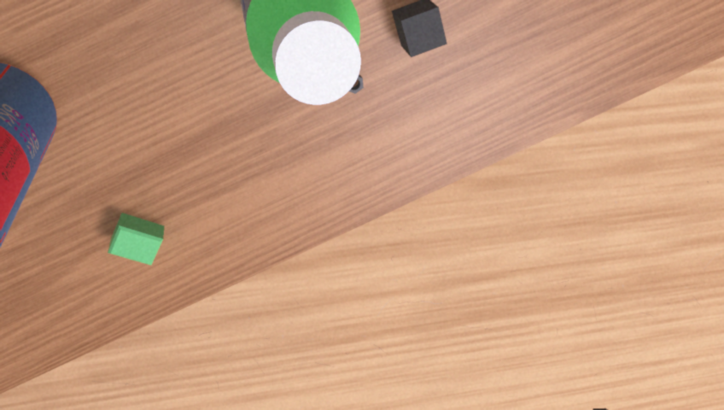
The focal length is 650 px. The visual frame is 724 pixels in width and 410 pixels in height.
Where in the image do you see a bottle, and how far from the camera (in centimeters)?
(306, 45), 22.2 centimeters

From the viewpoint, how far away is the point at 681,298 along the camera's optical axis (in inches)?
19.95

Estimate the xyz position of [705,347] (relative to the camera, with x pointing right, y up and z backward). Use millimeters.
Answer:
(287, -119, -543)

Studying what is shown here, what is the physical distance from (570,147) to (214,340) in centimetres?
26.4

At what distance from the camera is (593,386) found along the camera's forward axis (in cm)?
53.9

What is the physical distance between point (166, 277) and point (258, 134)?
4.33 inches

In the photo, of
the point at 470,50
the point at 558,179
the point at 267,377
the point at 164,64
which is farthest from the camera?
the point at 267,377

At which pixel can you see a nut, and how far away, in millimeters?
[358,86], 359 millimeters

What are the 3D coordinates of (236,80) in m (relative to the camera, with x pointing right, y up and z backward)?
(-0.067, 0.066, -0.347)

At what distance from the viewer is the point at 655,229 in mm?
464

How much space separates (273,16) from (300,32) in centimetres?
2.4

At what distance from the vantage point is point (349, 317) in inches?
17.60

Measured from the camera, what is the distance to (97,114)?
13.41 inches

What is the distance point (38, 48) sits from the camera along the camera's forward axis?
319 millimetres

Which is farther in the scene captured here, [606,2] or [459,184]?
[459,184]

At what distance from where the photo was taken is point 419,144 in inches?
15.33

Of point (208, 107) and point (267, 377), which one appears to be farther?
point (267, 377)

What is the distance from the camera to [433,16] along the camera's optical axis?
33.0 cm

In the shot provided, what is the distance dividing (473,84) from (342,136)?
0.081 meters

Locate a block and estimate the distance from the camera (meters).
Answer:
(419,27), 0.332 meters
